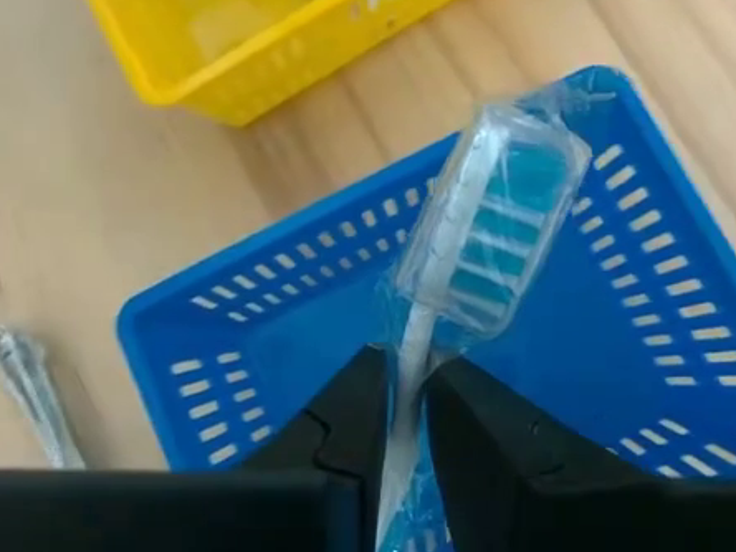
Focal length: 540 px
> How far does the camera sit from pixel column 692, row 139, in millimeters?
About 191 millimeters.
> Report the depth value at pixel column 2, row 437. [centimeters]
About 20.7 centimeters.
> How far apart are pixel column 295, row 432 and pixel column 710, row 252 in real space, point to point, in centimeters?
About 12.0 centimeters.
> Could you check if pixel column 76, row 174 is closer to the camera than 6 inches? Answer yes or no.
No.
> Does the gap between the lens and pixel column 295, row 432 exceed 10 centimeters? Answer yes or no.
No.
